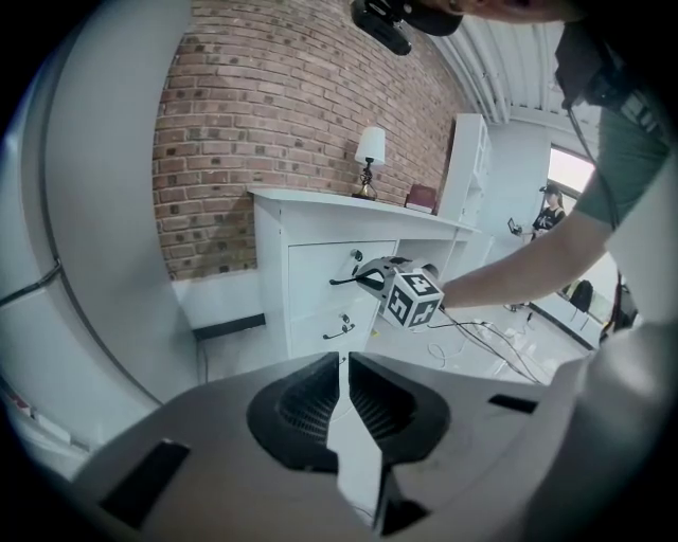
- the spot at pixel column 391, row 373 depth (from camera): 72 millimeters
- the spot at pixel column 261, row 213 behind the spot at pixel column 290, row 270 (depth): 137 millimeters
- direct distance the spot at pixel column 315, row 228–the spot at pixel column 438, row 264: 798 millimeters
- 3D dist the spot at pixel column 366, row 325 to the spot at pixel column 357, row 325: 54 millimeters
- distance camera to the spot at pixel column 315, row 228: 274 millimeters
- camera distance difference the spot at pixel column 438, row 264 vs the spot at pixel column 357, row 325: 299 millimeters
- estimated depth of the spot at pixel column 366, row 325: 556 millimeters
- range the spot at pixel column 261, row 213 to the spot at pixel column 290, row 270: 258 millimeters
